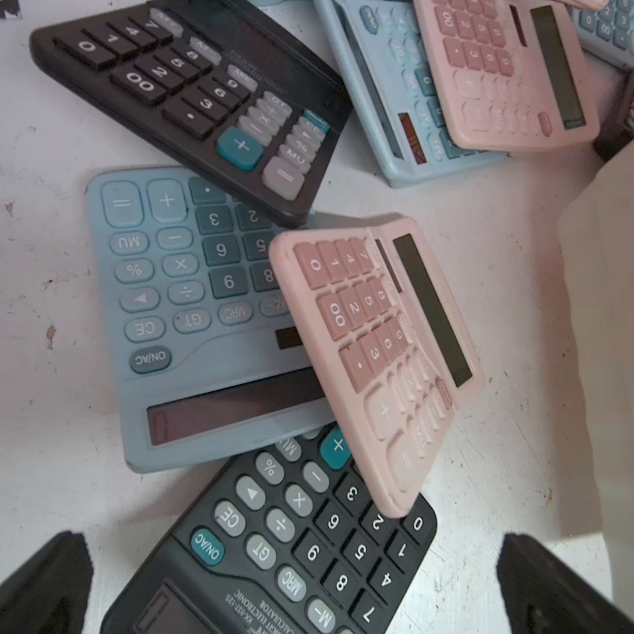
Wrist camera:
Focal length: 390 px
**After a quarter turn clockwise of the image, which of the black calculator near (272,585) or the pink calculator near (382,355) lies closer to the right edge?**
The pink calculator.

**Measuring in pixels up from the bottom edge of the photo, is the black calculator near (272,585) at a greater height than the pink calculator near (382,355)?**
No.

